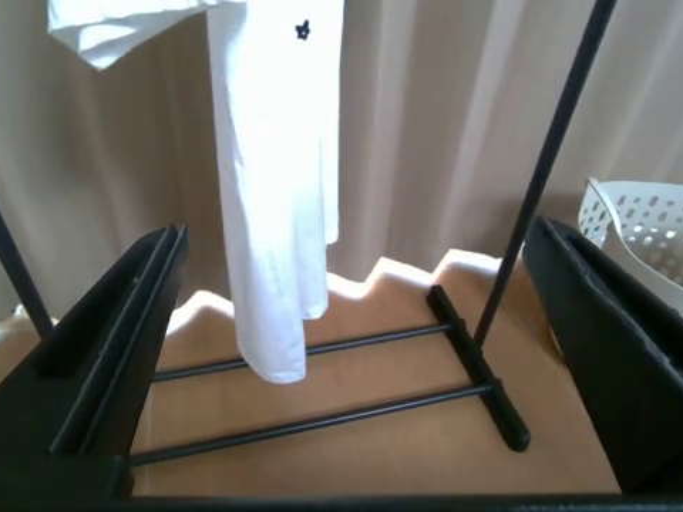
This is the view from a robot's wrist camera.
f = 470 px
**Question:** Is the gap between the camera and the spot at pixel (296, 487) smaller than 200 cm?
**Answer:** Yes.

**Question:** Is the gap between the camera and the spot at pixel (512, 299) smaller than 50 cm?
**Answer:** No.

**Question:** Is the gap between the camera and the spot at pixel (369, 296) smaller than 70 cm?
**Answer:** No.

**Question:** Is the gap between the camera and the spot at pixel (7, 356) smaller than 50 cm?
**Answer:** No.

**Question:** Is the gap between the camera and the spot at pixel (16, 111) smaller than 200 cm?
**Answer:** Yes.

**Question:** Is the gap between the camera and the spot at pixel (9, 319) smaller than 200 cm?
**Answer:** Yes.

